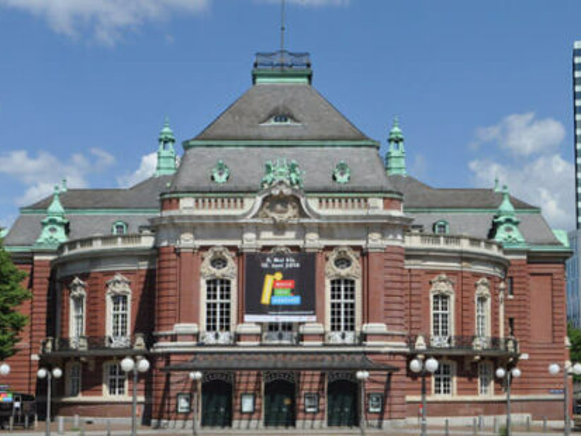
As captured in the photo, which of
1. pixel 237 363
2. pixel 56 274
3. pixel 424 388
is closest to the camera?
pixel 424 388

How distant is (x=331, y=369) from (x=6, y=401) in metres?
18.1

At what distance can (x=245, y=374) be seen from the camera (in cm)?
6436

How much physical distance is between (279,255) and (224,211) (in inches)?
156

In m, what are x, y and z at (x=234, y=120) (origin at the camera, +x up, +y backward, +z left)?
(5.94, -70.53, 3.42)

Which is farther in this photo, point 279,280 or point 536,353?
point 536,353

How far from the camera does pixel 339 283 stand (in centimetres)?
6597

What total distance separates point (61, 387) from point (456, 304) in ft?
82.4

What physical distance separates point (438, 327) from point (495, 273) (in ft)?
20.8

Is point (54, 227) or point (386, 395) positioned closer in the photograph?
point (386, 395)

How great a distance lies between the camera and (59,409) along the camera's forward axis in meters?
71.7

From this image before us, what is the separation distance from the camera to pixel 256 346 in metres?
64.4

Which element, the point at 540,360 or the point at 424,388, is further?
the point at 540,360

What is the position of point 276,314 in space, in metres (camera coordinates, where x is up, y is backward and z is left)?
(-5.36, -64.62, 0.78)

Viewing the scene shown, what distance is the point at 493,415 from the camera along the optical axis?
71.1 metres

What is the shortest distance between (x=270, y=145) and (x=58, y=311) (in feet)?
60.2

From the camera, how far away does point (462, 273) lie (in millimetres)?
71223

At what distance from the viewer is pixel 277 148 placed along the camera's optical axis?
68.5m

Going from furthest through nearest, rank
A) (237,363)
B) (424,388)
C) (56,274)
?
(56,274) → (237,363) → (424,388)

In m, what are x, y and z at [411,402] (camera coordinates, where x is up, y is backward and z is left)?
(-10.74, -67.50, -7.02)

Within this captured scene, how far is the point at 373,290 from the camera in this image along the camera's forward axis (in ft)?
214

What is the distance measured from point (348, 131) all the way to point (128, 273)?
15738mm

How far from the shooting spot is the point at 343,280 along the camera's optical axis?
65968mm
